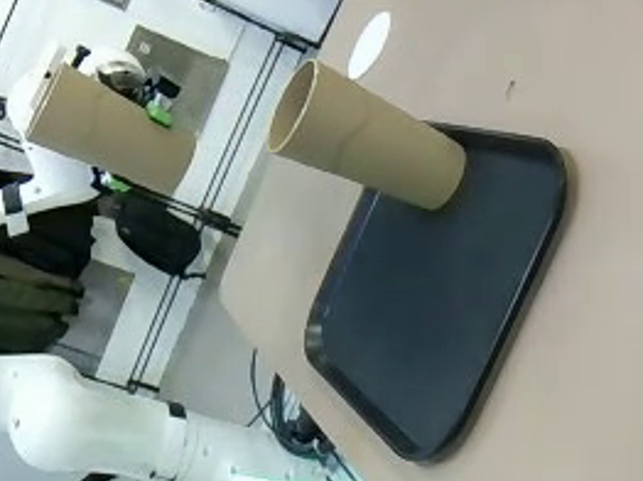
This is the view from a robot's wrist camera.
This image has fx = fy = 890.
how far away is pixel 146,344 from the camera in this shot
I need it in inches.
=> 186.2 in
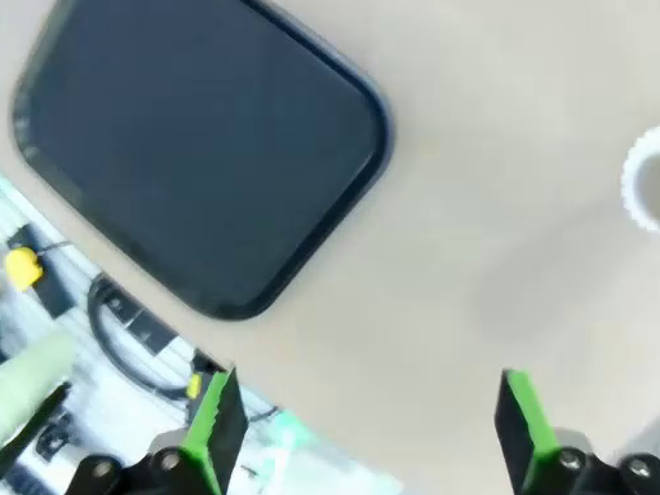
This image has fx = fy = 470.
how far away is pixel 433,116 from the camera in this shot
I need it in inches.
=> 13.9 in
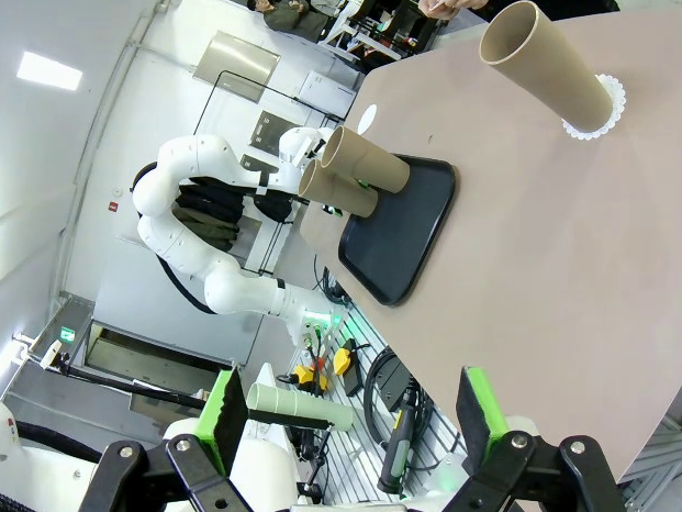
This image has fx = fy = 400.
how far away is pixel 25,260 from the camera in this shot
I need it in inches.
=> 116.6 in
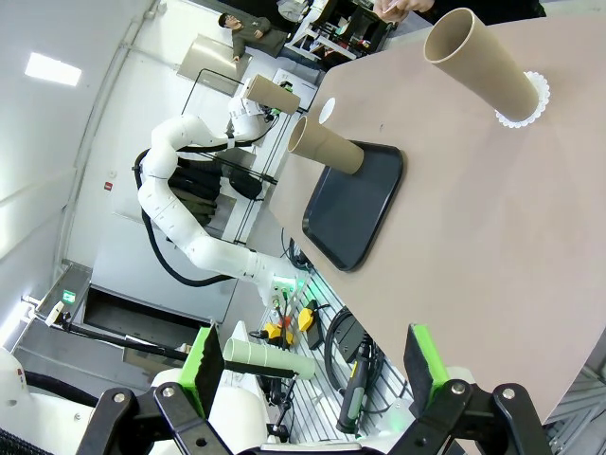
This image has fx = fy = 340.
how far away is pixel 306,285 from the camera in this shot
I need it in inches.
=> 44.8 in
